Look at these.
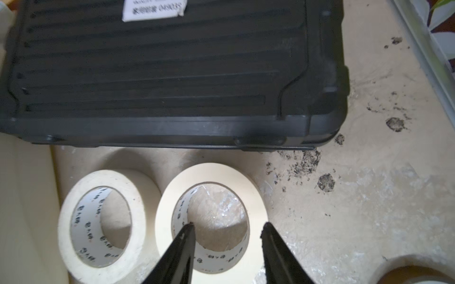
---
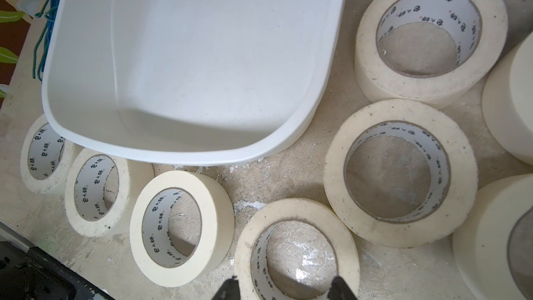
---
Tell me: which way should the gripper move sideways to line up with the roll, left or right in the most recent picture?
right
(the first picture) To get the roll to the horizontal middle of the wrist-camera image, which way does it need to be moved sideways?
right
